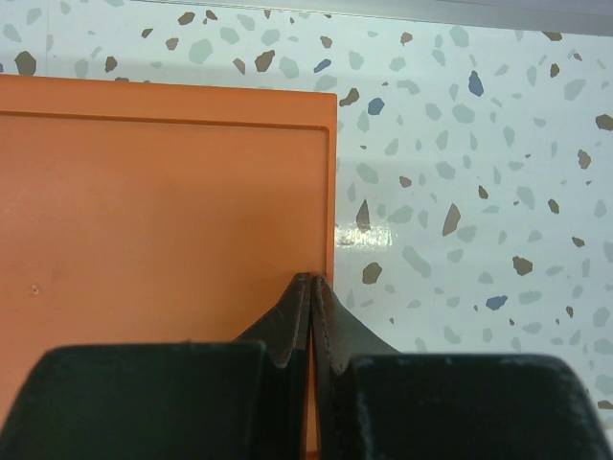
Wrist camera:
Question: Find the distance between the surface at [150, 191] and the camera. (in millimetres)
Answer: Depth: 146 millimetres.

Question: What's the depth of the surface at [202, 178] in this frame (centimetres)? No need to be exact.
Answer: It's roughly 15 centimetres from the lens.

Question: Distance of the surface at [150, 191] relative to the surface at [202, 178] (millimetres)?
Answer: 20 millimetres or so.

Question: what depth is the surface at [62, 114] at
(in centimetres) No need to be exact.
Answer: Approximately 14 centimetres.

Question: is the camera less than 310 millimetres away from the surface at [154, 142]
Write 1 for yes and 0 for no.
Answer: 1

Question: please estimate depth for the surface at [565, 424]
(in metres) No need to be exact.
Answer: The camera is 0.03 metres from the surface at [565, 424].

